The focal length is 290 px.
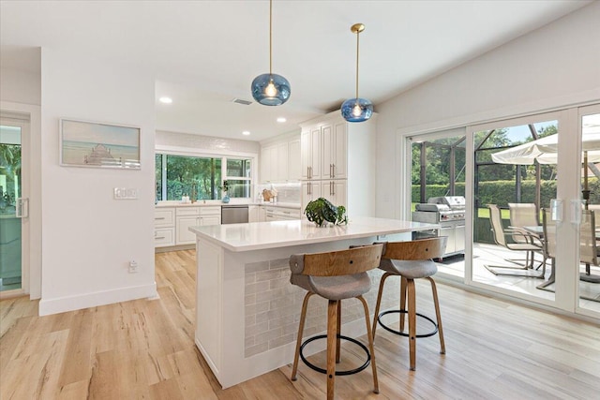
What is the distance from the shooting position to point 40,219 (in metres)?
3.33

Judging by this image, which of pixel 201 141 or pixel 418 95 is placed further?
pixel 201 141

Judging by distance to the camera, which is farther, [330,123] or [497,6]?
[330,123]

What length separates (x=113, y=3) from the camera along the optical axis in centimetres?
236

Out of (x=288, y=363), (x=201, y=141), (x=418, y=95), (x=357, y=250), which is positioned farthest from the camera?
(x=201, y=141)

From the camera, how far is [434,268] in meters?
2.15

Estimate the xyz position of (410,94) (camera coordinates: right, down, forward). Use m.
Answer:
(1.59, -1.53, 4.21)

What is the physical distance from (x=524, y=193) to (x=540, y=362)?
185 cm

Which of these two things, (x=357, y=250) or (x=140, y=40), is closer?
(x=357, y=250)

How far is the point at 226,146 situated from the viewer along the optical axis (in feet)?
21.9

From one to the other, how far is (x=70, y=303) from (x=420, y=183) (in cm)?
446

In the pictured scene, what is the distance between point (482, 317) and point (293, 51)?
332cm

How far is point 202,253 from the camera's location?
82.2 inches

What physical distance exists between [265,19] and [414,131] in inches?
99.8

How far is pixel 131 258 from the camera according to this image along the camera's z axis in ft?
10.6

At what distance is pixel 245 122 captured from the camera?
17.2ft

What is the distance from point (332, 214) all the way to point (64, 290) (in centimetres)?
277

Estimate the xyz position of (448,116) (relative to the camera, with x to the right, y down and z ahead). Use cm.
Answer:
(191, -107, 375)

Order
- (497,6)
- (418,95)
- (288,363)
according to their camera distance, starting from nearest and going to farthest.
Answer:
1. (288,363)
2. (497,6)
3. (418,95)

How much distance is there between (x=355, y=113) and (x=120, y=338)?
2.76 meters

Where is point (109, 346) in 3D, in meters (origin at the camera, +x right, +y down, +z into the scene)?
(-1.47, 1.13, 2.25)

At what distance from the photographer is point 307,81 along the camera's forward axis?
3.84 m

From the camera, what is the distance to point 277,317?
78.9 inches
